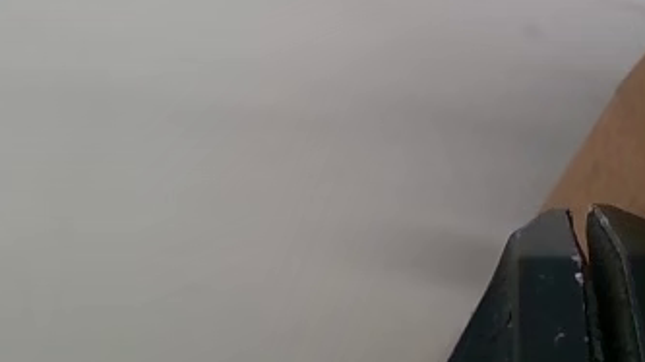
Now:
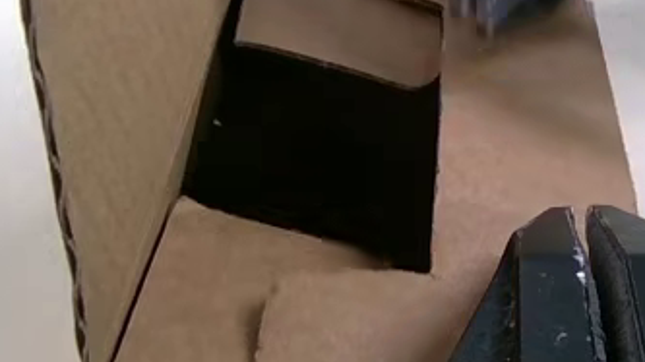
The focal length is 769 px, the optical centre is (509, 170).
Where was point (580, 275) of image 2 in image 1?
on the gripper
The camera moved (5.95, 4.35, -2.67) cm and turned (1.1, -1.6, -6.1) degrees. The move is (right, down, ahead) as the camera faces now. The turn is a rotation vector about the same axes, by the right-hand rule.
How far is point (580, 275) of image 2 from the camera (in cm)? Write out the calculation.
In image 1: it moves with the camera, so can't triangulate
Depth by eye ~ 7.8 cm
